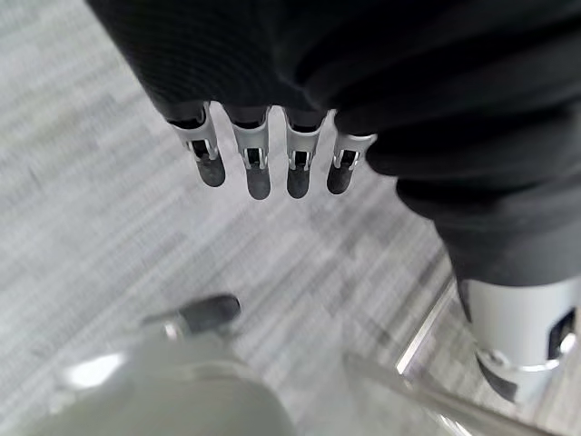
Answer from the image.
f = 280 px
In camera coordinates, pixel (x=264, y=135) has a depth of 15.2 cm.
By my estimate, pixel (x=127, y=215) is 50.8 cm from the camera.
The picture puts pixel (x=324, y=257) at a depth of 59.5 cm.
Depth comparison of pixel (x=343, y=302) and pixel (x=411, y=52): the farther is pixel (x=343, y=302).
